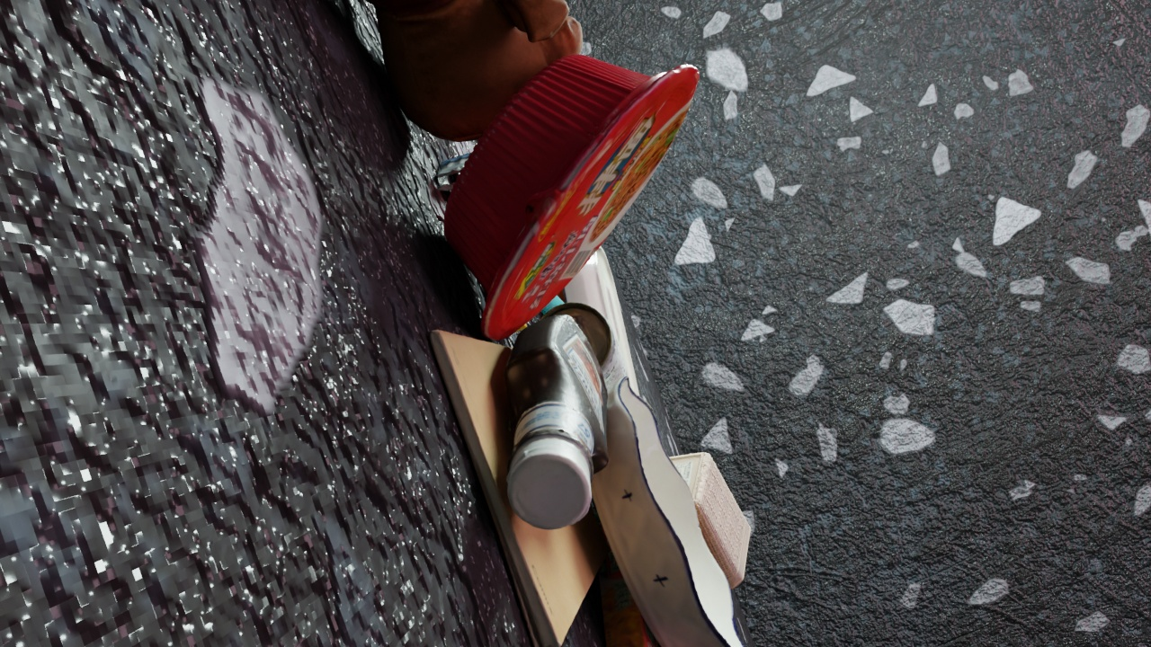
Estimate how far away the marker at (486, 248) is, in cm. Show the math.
Edge pixels: (495, 164), (489, 339)
True size across the view ≈ 11.8 cm
Size in pixels = √((495 - 489)² + (339 - 164)²) = 175 px
Focal length ≈ 830 px
Distance = focal length · true size / size in pixels = 830 · 11.8 / 175 = 56.0 cm
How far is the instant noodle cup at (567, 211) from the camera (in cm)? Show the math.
Edge pixels: (689, 64), (484, 335)
True size across the view ≈ 19.9 cm
Size in pixels = √((689 - 484)² + (335 - 64)²) = 340 px
Distance = focal length · true size / size in pixels = 830 · 19.9 / 340 = 48.6 cm
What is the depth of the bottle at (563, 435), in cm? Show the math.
Edge pixels: (557, 313), (556, 529)
True size across the view ≈ 11.5 cm
Size in pixels = √((557 - 556)² + (529 - 313)²) = 216 px
Distance = focal length · true size / size in pixels = 830 · 11.5 / 216 = 44.2 cm
